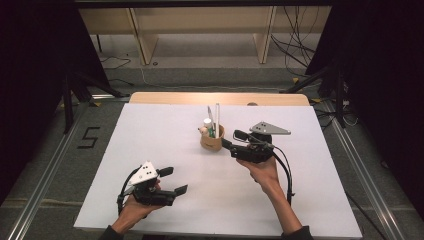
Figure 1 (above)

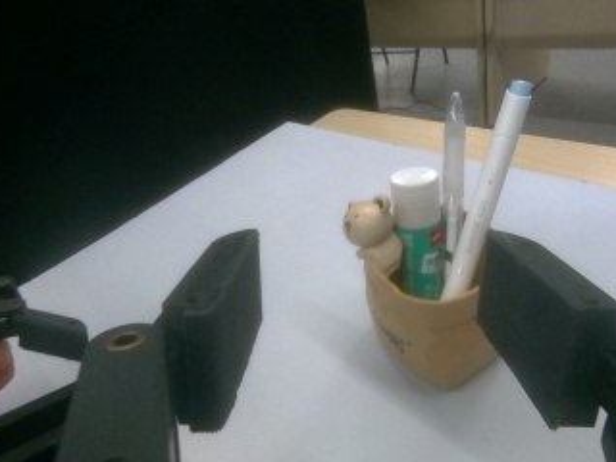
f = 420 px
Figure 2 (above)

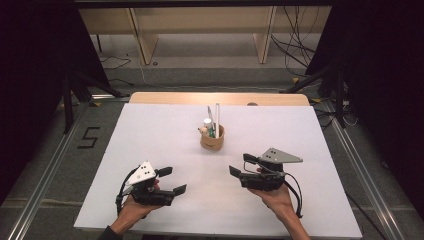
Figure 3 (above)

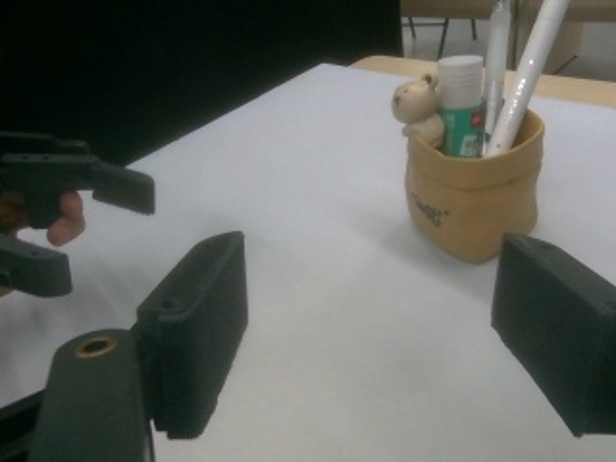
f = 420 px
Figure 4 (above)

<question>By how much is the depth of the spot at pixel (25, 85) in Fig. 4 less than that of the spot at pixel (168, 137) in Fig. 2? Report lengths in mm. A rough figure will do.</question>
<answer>190 mm.</answer>
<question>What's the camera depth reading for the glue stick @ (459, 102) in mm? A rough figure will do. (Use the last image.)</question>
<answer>237 mm.</answer>
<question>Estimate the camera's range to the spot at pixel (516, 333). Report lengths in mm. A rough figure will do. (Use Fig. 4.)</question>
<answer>85 mm.</answer>
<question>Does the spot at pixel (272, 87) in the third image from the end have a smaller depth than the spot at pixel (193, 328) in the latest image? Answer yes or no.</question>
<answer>No.</answer>
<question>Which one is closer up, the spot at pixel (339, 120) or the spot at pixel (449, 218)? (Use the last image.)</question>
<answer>The spot at pixel (449, 218).</answer>
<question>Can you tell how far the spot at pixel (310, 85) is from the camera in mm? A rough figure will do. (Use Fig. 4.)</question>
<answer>563 mm.</answer>
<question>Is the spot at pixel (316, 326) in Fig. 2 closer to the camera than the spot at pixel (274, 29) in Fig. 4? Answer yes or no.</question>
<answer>Yes.</answer>
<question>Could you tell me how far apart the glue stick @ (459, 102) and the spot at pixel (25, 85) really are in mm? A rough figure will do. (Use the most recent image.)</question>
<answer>829 mm.</answer>
